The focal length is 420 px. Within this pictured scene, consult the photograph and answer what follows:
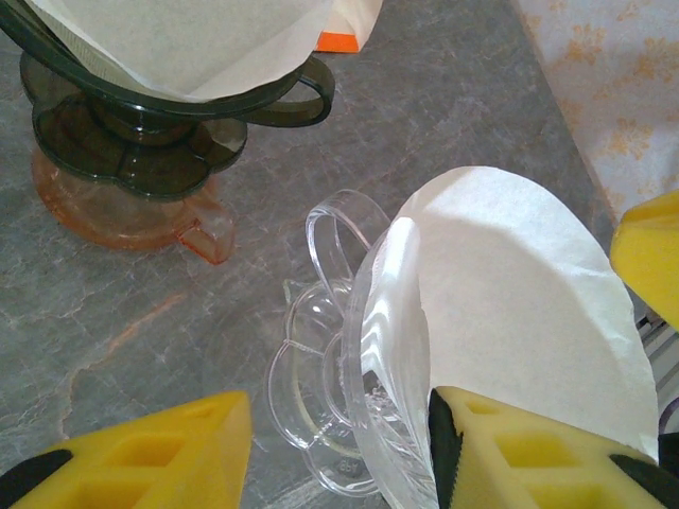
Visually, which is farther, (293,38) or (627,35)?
(627,35)

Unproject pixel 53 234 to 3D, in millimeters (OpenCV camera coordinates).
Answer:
(-165, -12, 243)

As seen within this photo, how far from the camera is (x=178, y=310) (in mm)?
265

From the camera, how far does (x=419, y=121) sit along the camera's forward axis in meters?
0.417

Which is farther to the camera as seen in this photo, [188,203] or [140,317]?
[188,203]

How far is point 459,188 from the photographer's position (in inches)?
4.95

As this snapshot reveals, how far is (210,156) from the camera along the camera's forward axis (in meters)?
0.202

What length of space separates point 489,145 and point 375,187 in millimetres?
176

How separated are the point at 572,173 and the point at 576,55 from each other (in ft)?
0.603

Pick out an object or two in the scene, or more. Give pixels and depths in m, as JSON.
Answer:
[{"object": "filter", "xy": [509, 308], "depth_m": 0.154}]

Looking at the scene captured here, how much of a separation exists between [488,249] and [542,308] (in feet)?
0.103

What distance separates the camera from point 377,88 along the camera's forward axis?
15.81 inches

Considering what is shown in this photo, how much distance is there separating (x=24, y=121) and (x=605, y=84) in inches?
25.54

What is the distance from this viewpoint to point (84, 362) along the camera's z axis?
0.768 ft

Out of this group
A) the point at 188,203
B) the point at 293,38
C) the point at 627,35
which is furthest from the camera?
the point at 627,35

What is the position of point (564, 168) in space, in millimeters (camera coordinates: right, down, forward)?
(291, -110, 523)

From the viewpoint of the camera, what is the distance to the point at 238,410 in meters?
0.084

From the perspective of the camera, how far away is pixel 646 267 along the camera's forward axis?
11.8 centimetres
